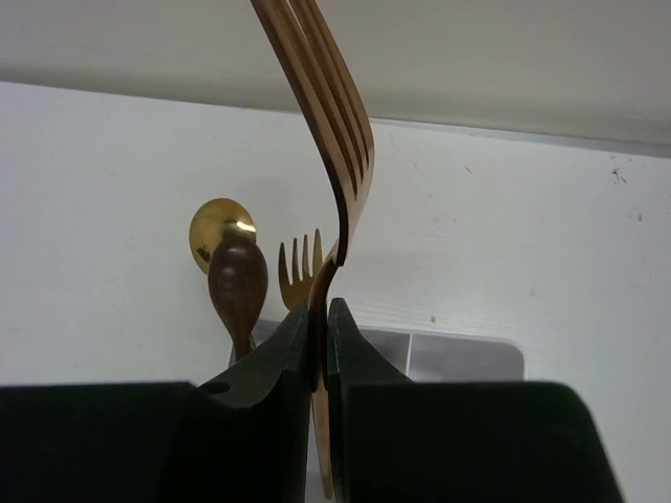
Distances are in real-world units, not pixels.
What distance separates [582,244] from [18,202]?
47.3cm

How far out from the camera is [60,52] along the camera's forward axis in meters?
0.35

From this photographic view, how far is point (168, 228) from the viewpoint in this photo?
1.115 ft

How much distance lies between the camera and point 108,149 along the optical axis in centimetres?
36.2

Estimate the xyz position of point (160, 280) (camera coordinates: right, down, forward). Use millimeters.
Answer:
(-140, 20, 326)

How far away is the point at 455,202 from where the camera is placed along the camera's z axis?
350mm

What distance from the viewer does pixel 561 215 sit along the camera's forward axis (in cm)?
34.8

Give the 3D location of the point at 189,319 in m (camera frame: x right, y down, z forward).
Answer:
(-0.114, 0.050, 0.317)

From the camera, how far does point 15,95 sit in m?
0.38

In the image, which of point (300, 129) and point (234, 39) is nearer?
point (234, 39)

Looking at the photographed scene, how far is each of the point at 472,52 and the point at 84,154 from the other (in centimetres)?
33.3

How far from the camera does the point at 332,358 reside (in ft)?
0.30

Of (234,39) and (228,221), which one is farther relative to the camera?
(234,39)

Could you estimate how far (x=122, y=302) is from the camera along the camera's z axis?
0.32 metres

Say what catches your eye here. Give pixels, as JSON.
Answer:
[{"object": "fork", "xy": [333, 136]}]

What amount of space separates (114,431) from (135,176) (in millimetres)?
368

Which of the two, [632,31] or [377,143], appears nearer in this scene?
[632,31]

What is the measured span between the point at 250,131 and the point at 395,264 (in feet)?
0.58
